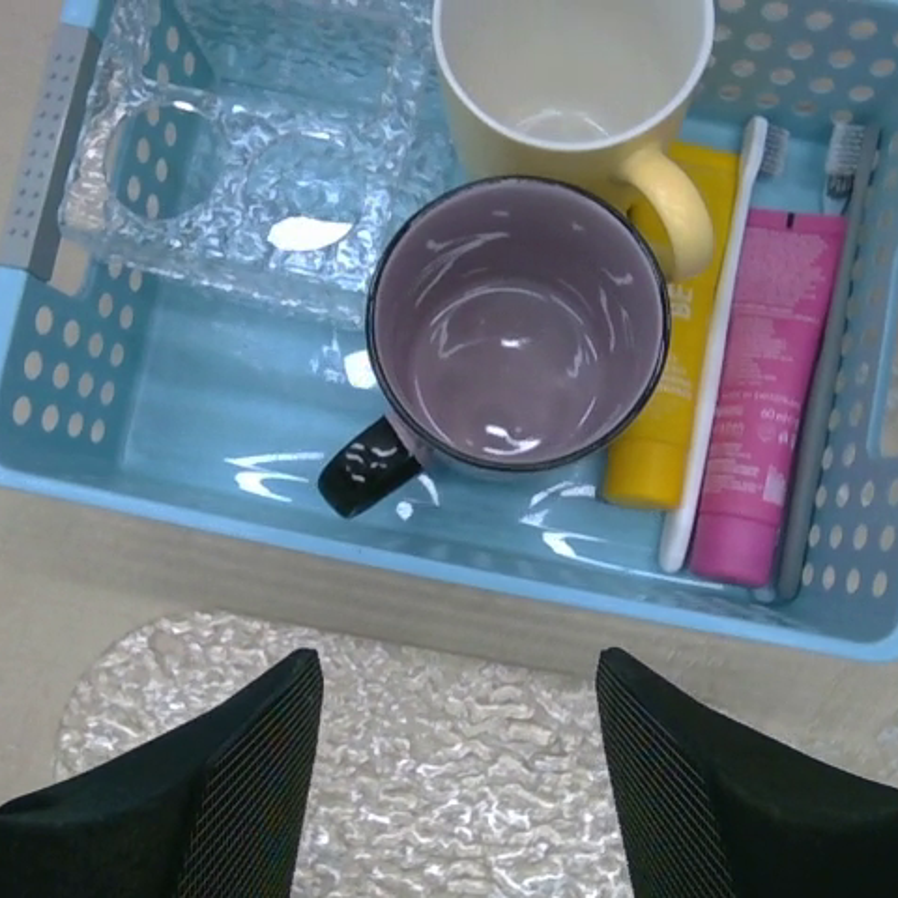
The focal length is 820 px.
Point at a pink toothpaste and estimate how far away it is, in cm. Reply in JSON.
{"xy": [792, 242], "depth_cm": 31.8}
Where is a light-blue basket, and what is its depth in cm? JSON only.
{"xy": [169, 391], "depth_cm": 32.4}
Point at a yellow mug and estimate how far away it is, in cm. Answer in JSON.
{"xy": [571, 73], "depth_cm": 25.2}
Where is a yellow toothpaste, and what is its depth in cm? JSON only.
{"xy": [642, 485], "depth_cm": 29.5}
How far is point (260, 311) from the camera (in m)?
0.33
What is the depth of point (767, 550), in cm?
29.3
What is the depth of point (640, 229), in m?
0.25
